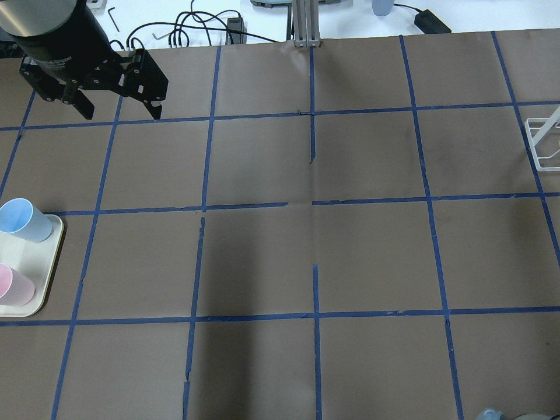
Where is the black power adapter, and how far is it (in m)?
(424, 20), 1.172 m
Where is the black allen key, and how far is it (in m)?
(109, 10), 1.292 m
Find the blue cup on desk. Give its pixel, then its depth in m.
(380, 7), 1.184 m
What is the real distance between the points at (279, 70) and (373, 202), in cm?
43.4
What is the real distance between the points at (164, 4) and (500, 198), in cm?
114.1
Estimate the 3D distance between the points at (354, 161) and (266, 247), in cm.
27.6
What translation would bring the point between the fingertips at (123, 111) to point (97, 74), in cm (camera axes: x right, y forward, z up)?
1.2, -9.2, 1.8
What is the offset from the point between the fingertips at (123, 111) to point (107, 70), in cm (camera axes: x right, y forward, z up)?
2.3, -9.3, 2.2
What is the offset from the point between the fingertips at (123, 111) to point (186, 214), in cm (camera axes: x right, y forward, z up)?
-2.1, 35.8, -14.0
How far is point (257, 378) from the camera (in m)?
0.74
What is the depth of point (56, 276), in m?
0.84
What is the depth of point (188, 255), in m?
0.85
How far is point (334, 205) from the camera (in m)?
0.88
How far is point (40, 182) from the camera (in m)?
0.95
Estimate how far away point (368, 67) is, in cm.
103.4
